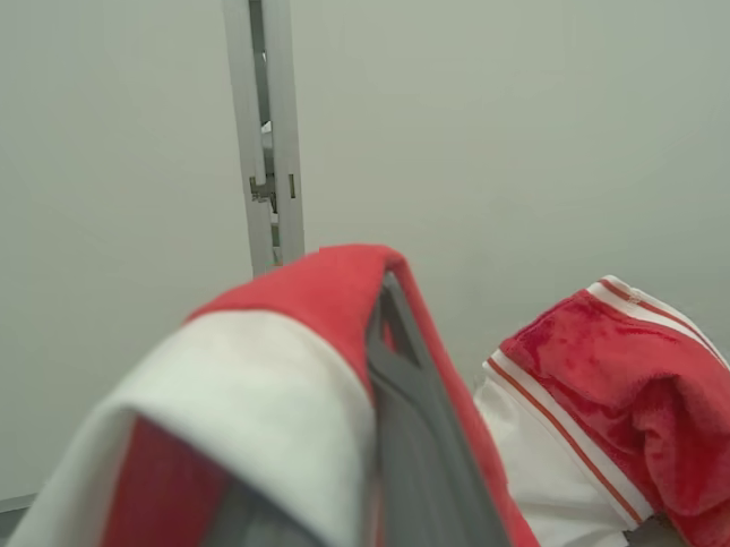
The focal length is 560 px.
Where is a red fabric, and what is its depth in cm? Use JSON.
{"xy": [646, 390], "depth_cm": 27.3}
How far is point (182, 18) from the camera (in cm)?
68.4
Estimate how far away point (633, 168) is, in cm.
92.9
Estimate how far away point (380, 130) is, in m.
0.791
